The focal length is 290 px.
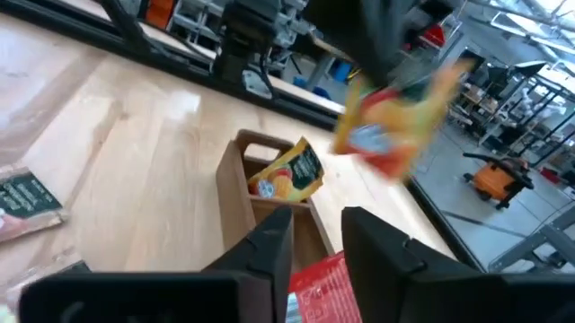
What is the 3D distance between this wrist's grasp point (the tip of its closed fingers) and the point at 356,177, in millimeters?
398

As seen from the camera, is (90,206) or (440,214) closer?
(90,206)

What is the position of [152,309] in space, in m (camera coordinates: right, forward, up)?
(-0.017, 0.036, -0.018)

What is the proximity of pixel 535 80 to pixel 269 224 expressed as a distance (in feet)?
17.098

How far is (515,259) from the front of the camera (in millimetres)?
2226

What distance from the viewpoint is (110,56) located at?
423 millimetres

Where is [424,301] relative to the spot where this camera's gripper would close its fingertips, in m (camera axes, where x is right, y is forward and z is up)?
(0.014, -0.056, -0.007)

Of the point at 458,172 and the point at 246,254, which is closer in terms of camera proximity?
the point at 246,254

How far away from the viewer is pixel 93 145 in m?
0.279

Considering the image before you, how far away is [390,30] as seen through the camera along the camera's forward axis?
18.9 cm

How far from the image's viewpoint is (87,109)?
1.032 feet

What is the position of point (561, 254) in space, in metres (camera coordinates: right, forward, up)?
(1.937, 2.056, -0.646)

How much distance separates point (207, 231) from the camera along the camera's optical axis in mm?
264

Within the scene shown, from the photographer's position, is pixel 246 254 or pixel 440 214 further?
pixel 440 214

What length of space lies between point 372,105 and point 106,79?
354mm

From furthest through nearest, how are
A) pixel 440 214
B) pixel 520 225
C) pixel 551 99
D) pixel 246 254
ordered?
1. pixel 551 99
2. pixel 520 225
3. pixel 440 214
4. pixel 246 254

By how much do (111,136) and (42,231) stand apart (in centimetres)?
12.7

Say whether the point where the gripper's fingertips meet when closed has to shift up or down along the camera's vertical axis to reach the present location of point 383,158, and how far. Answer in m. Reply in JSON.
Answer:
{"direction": "up", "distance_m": 0.022}

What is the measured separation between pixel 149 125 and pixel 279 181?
174 mm

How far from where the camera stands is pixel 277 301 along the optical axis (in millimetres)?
65

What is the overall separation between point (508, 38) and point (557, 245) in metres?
3.408

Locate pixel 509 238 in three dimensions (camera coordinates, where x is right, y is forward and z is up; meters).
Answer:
(2.237, 2.919, -0.755)

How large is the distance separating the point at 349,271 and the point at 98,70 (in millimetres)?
425

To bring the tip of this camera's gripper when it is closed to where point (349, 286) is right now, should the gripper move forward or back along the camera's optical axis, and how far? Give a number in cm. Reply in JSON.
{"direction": "forward", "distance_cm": 6.6}

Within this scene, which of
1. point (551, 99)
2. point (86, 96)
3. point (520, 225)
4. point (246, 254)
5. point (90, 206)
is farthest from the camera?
point (551, 99)

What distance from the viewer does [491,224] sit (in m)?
2.947

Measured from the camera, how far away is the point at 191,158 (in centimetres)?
33.3
